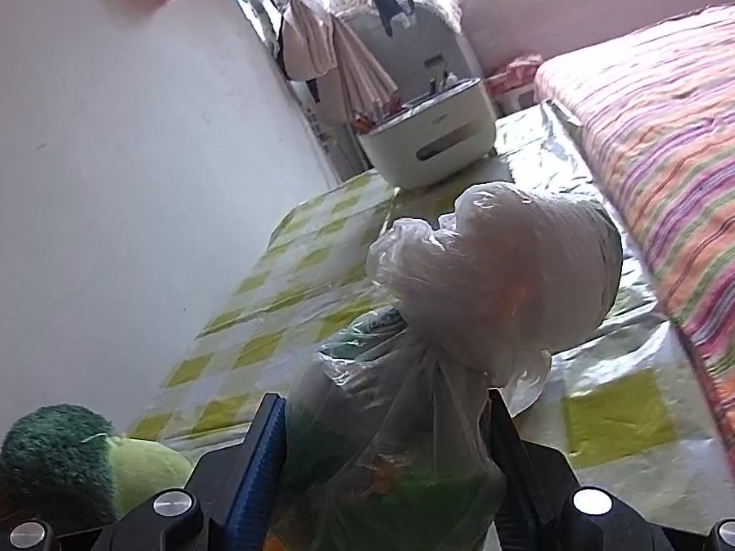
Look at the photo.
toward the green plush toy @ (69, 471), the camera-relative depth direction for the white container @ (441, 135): closer
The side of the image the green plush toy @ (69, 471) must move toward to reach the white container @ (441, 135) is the right.
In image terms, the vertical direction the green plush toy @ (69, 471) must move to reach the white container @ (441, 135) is up.
